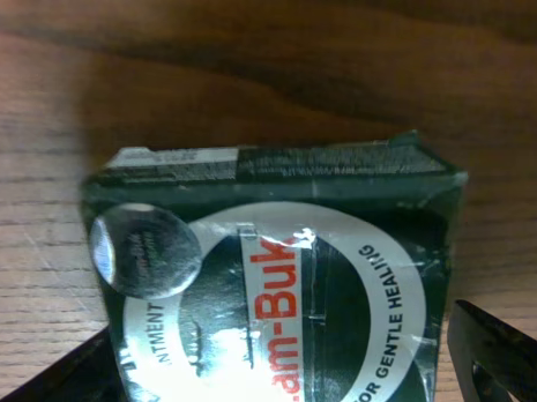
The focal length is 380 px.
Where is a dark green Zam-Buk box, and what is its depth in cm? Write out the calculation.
Pixel: (271, 248)
Opposite edges: (101, 275), (448, 275)
Size in pixels = 448 - 101 = 347 px
Physical size: about 5.8 cm
Depth = focal length * physical size / size in pixels = 380 * 5.8 / 347 = 6.4 cm
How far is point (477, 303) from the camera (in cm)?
10.0
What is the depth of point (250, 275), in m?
0.062
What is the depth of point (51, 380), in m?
0.067
